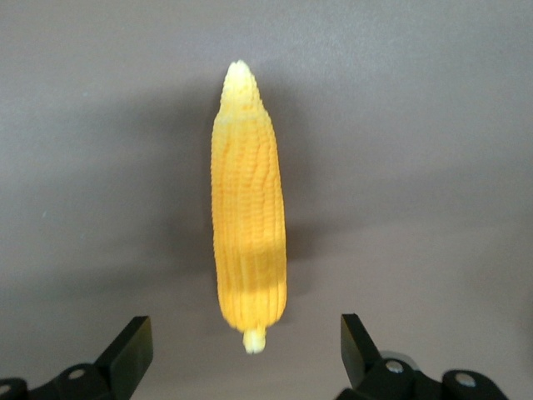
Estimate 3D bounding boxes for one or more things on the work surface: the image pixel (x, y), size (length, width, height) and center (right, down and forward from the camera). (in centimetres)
- yellow corn cob: [247, 208]; [20.5, 4.8, 3.9]; [-1.2, 1.5, 22.8] cm

